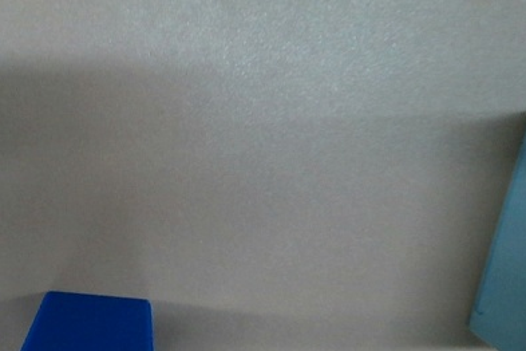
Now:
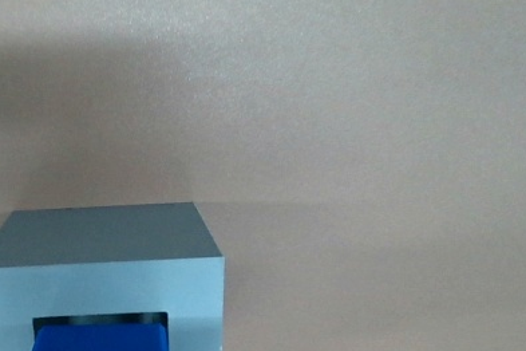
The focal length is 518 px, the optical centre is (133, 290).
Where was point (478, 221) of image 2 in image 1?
out of view
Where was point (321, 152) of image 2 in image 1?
out of view
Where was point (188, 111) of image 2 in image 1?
out of view
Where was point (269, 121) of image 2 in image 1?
out of view
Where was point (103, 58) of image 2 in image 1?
out of view
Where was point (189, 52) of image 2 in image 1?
out of view
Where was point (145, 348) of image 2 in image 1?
moved
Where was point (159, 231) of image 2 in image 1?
out of view
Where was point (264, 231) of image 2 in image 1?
out of view
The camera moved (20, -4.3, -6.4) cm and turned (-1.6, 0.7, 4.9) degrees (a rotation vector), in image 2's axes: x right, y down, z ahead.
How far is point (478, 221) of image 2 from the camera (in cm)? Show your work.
In image 1: out of view, so can't triangulate
Depth ≈ 26.1 cm
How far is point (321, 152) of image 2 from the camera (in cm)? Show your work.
In image 1: out of view, so can't triangulate
Depth ≈ 24.6 cm
